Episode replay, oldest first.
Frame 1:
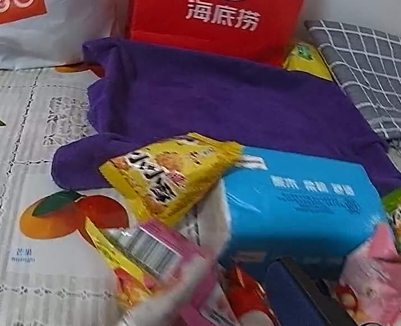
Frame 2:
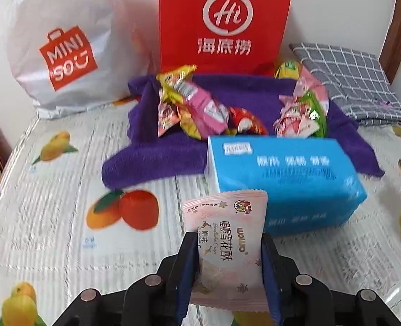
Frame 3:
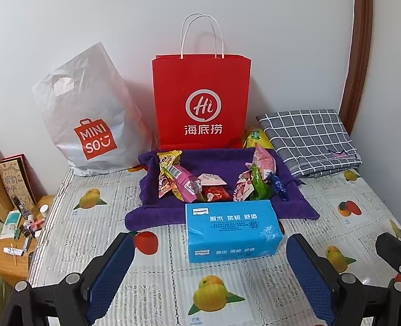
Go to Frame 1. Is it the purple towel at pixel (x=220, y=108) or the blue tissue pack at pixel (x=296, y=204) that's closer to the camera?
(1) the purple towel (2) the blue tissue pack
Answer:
(2)
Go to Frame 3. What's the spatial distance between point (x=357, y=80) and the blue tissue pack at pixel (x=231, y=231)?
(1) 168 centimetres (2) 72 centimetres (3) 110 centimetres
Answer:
(2)
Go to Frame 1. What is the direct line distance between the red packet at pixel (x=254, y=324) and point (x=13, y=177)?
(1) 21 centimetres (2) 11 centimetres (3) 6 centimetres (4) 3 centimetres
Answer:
(1)
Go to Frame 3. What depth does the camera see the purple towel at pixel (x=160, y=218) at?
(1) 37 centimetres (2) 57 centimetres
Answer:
(1)
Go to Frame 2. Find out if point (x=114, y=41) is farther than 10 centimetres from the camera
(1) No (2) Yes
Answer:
(2)
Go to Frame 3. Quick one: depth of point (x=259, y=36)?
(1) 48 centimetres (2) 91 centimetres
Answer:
(1)
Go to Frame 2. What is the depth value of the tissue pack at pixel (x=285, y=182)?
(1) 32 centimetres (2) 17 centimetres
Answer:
(2)
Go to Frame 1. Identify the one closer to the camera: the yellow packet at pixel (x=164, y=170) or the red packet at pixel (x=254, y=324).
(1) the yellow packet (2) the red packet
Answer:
(2)
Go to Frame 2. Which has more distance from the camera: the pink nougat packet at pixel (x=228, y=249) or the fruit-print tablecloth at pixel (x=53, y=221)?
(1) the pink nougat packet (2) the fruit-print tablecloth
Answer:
(2)
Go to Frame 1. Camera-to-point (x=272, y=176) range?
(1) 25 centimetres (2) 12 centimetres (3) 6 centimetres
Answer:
(1)
